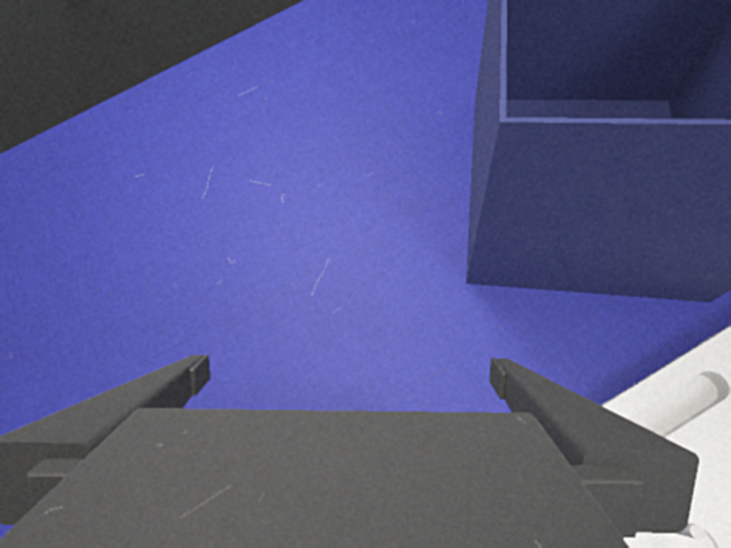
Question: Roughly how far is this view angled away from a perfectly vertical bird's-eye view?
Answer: 26 deg.

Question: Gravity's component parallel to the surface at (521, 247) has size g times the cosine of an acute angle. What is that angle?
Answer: 0 deg.

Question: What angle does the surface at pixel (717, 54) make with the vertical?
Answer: 0 deg.

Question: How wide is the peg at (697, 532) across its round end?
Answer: 0.5 cm.

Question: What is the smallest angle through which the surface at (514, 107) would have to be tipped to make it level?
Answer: 1 deg.

